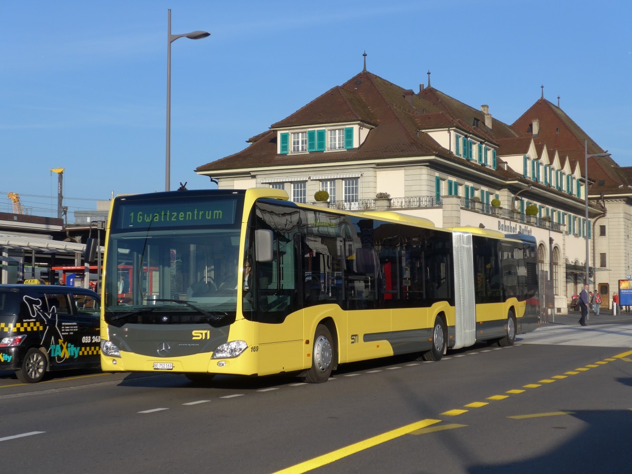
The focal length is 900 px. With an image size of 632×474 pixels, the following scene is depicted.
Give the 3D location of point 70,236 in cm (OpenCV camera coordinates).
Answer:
(-1995, -2, 7362)

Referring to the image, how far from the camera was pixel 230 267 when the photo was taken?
12.7 meters

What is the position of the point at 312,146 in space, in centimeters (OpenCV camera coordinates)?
(-24, -563, 5606)

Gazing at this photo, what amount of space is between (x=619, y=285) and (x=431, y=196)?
2333 cm

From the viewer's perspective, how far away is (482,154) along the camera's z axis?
202ft

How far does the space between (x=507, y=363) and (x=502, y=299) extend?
19.7 ft

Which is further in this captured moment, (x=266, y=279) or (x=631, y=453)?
(x=266, y=279)

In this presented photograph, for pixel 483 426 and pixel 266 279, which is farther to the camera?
pixel 266 279

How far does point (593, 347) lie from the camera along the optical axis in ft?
80.0

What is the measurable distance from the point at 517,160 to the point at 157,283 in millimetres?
56781

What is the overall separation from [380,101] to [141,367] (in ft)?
157

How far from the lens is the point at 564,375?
16.1 meters

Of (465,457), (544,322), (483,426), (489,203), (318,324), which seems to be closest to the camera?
(465,457)

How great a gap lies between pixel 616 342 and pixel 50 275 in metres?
21.4

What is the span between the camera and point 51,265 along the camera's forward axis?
36250 mm

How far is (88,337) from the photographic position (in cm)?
1739

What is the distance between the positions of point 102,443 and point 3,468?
140 centimetres

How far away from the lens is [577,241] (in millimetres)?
79438

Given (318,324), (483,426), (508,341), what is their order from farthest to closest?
(508,341) → (318,324) → (483,426)

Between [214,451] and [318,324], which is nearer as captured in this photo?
[214,451]

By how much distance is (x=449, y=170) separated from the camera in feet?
183

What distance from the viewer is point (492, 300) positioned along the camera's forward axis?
24.1 meters

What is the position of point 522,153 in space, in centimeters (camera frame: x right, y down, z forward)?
(1519, -614, 6650)
